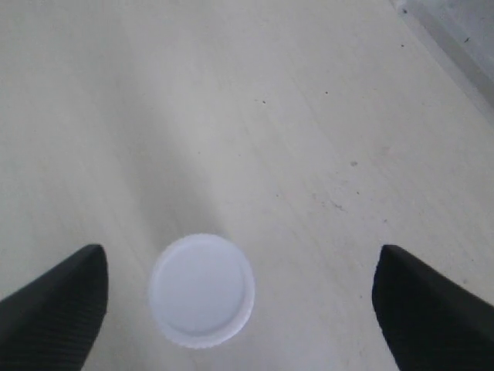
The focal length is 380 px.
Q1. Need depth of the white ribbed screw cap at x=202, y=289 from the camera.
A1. About 12.5 cm from the camera.

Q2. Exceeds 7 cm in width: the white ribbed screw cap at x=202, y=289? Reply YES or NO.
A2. NO

